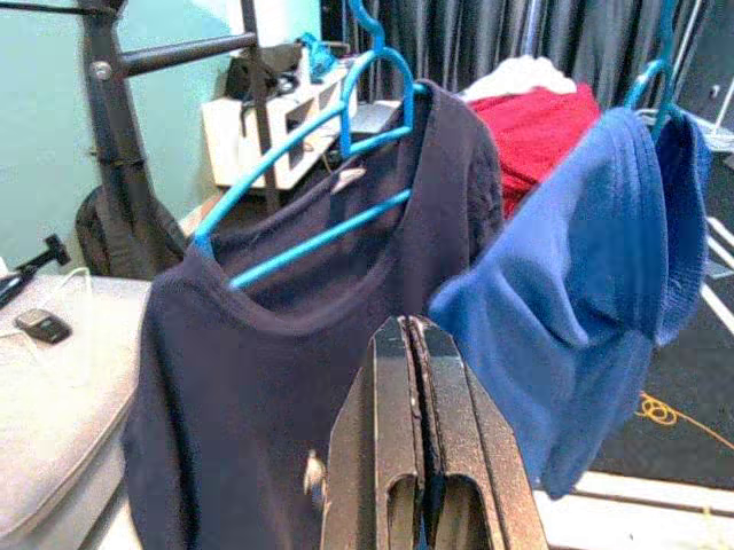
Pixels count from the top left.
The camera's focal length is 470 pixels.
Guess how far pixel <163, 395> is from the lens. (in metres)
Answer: 0.262 metres
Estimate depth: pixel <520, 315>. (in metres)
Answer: 0.224 metres
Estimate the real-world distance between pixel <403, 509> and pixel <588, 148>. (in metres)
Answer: 0.216 metres
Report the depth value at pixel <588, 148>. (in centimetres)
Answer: 23.0 centimetres
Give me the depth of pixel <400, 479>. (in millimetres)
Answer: 67 millimetres
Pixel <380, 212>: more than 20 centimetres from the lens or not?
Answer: yes
